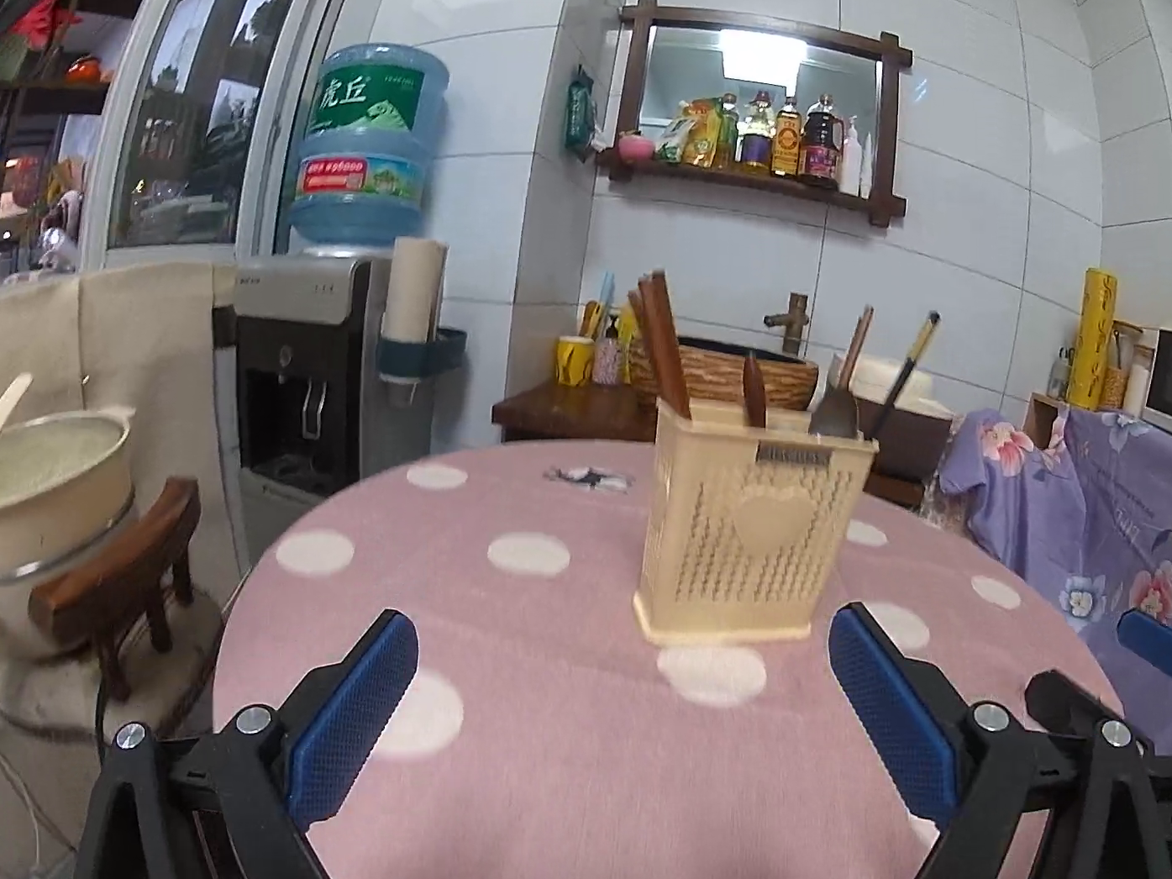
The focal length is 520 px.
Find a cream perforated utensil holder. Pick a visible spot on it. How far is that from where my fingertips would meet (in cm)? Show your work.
Where the fingertips would meet: at (622, 598), depth ≈ 13.1 cm
Cream perforated utensil holder: at (749, 508), depth ≈ 30.7 cm
Forward = object depth - fingertip depth = 30.7 - 13.1 = 17.6 cm
Right of the fingertips ≈ 7.7 cm
Down from the fingertips ≈ -0.8 cm
Total distance = sqrt(forward^2 + right^2 + down^2) = sqrt(17.6^2 + 7.7^2 + (-0.8)^2) = 19.2 cm
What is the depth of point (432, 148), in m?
0.806
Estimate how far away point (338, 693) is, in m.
0.073
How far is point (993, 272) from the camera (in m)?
1.028
